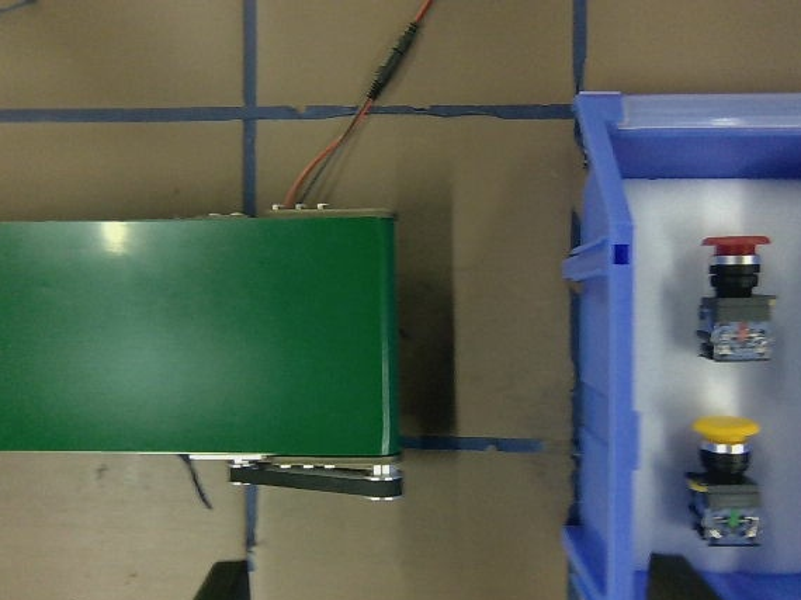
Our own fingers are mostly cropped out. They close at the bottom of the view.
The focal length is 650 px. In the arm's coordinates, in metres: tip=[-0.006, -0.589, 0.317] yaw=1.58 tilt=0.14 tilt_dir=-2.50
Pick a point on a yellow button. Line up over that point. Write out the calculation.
Yellow button: pixel (720, 429)
Spot straight below the gripper: (451, 426)
Offset right in the image ≈ 0.169 m
Offset up in the image ≈ 0.002 m
Image right, in the arm's axes = (cos(yaw), sin(yaw)) = (cos(1.58), sin(1.58)) = (-0.009, 1.000)
Image up, in the arm's axes = (-sin(yaw), cos(yaw)) = (-1.000, -0.009)
Move = offset right · image right + offset up · image up = 0.169 · (-0.009, 1.000) + 0.002 · (-1.000, -0.009) = (-0.004, 0.169) m
New position = tip + move = (-0.006, -0.589) + (-0.004, 0.169) = (-0.010, -0.420) m
Distance to move = √((-0.004)² + 0.169²) = 0.169 m
Already lined up (within 0.02 m)? 0.169 ≥ 0.02, so no
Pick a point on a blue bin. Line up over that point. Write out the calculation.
Blue bin: pixel (689, 169)
Spot straight below the gripper: (451, 426)
Offset right in the image ≈ 0.160 m
Offset up in the image ≈ 0.172 m
Image right, in the arm's axes = (cos(yaw), sin(yaw)) = (cos(1.58), sin(1.58)) = (-0.009, 1.000)
Image up, in the arm's axes = (-sin(yaw), cos(yaw)) = (-1.000, -0.009)
Move = offset right · image right + offset up · image up = 0.160 · (-0.009, 1.000) + 0.172 · (-1.000, -0.009) = (-0.173, 0.158) m
New position = tip + move = (-0.006, -0.589) + (-0.173, 0.158) = (-0.179, -0.431) m
Distance to move = √((-0.173)² + 0.158²) = 0.234 m
Already lined up (within 0.02 m)? 0.234 ≥ 0.02, so no
